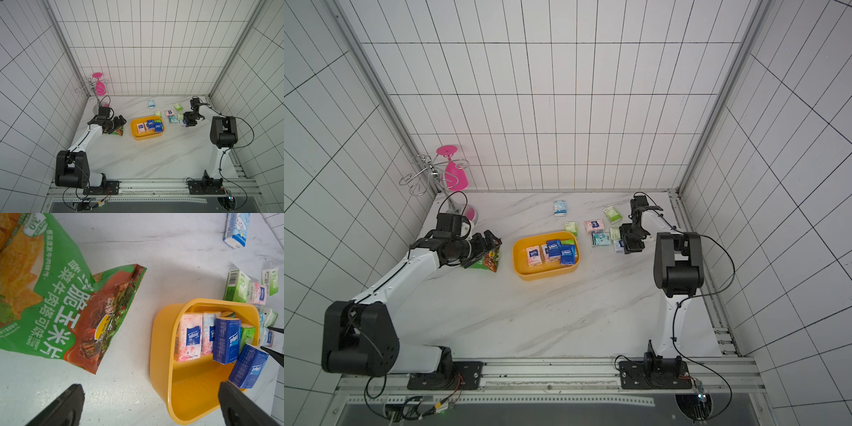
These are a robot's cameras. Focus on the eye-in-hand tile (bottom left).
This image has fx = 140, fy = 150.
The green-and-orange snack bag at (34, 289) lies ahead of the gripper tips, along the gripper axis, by 0.042 m.
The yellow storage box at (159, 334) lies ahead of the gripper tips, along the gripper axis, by 0.102 m.
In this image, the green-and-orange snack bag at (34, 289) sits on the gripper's left.
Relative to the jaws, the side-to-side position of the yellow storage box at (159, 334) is 0.017 m right.
